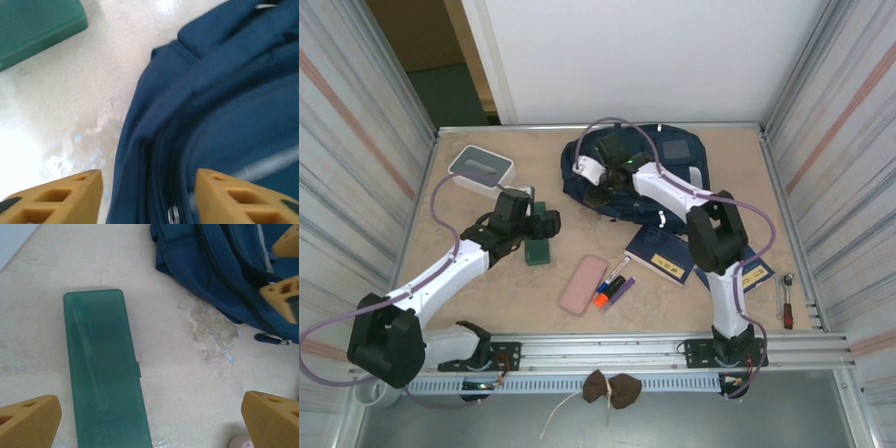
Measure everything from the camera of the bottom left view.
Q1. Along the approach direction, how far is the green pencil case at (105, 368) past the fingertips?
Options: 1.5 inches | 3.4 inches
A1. 3.4 inches

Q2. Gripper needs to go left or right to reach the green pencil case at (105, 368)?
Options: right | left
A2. left

